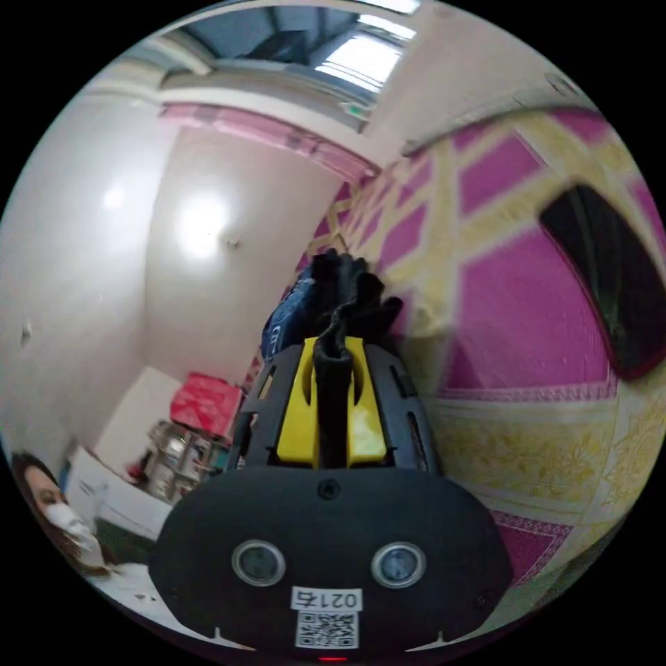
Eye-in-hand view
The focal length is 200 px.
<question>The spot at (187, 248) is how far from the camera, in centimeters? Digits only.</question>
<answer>179.6</answer>
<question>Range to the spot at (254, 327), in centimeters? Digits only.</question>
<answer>249.7</answer>
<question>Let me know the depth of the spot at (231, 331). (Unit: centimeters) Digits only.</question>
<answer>250.6</answer>
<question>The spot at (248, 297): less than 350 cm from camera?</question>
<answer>yes</answer>
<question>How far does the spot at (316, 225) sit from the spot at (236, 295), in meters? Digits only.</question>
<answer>1.258</answer>
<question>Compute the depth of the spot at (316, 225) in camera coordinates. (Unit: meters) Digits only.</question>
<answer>1.838</answer>
